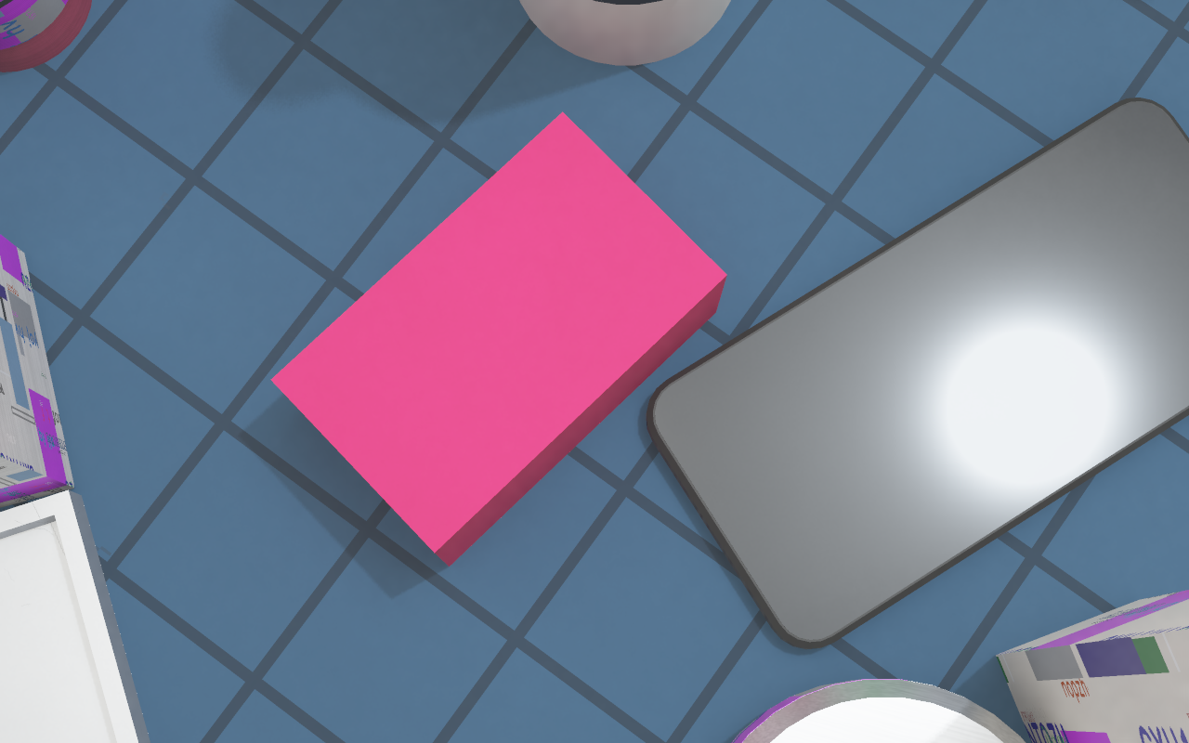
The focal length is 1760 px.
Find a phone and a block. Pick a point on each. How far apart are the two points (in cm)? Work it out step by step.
Phone: at (945, 380), depth ~ 42.9 cm
Block: at (504, 338), depth ~ 40.0 cm
Difference across the image ~ 10.6 cm
Depth difference = 42.9 - 40.0 = 2.9 cm
Distance = sqrt(difference across the image**2 + depth difference**2) = sqrt(10.6**2 + 2.9**2) = 11.0 cm
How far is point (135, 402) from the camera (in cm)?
43.7
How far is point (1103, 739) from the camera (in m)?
0.358
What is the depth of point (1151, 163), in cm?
43.9
